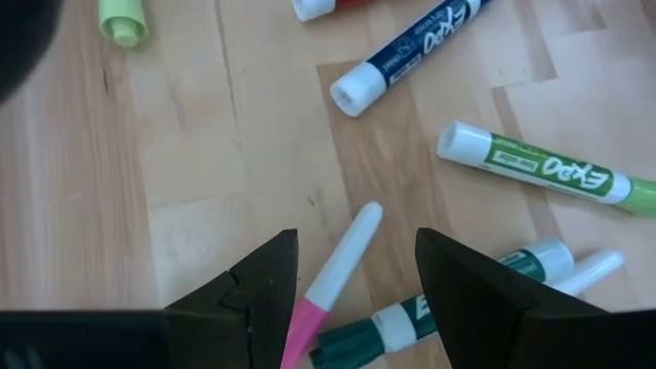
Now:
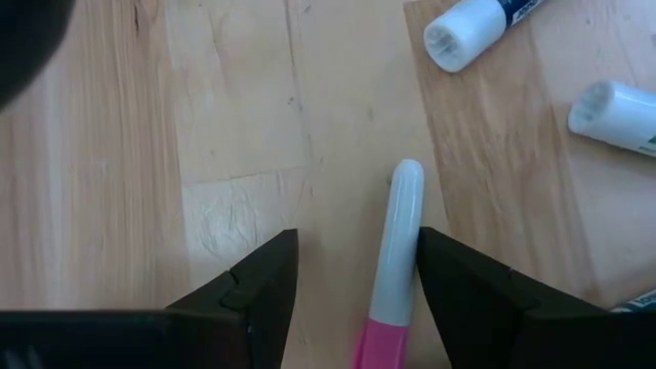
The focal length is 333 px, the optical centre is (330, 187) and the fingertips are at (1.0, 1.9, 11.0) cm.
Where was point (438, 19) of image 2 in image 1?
[338, 82]
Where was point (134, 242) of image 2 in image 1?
[110, 257]
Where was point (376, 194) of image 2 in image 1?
[301, 210]
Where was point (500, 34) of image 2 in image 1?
[384, 90]
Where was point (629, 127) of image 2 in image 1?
[469, 151]
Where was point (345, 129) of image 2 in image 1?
[276, 162]
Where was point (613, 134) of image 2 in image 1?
[461, 157]
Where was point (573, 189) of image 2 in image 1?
[442, 197]
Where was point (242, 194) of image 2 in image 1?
[197, 214]
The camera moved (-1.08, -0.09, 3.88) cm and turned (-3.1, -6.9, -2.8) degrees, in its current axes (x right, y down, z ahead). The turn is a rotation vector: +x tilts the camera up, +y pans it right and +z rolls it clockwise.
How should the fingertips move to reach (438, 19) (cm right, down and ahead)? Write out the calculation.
Match in image 1: (338, 82)
Lens distortion: small
With the camera's turn undone = (338, 82) rotated by (3.1, 6.9, 2.8) degrees = (385, 62)
Shift in x = 385 - 438 = -53 px
Pixels from centre = 385 - 330 = 55 px
Depth = (focal length × move right - pixels from centre × move ahead) / shift = (333 × (-1.08) - 55 × 3.88) / (-53) = (-359.64 - 213.4) / (-53) = -573.04 / (-53) = 10.8 cm
Right of the camera = (x - centre x) × depth / focal length = (438 - 330) × 10.8 / 333 = 3.5 cm
Down from the camera = (y - centre y) × depth / focal length = (19 - 187) × 10.8 / 333 = -5.4 cm
Offset = (right, down, depth) - fingertips = (3.5, -5.4, 10.8) - (1.0, 1.9, 11.0) = (2.5, -7.3, -0.2) cm
Would the fingertips close on that exact spot? no
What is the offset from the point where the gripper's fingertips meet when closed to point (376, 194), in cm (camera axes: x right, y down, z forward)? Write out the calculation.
Match in image 1: (301, 210)
Lens distortion: small
With the camera's turn undone = (301, 210) rotated by (3.1, 6.9, 2.8) degrees = (341, 191)
Shift in x = 341 - 376 = -35 px
Pixels from centre = 341 - 330 = 11 px
Depth = (focal length × move right - pixels from centre × move ahead) / shift = (333 × (-1.08) - 11 × 3.88) / (-35) = (-359.64 - 42.68) / (-35) = -402.32 / (-35) = 11.5 cm
Right of the camera = (x - centre x) × depth / focal length = (376 - 330) × 11.5 / 333 = 1.6 cm
Down from the camera = (y - centre y) × depth / focal length = (194 - 187) × 11.5 / 333 = 0.2 cm
Offset = (right, down, depth) - fingertips = (1.6, 0.2, 11.5) - (1.0, 1.9, 11.0) = (0.6, -1.7, 0.5) cm
Would the fingertips close on that exact spot? maybe
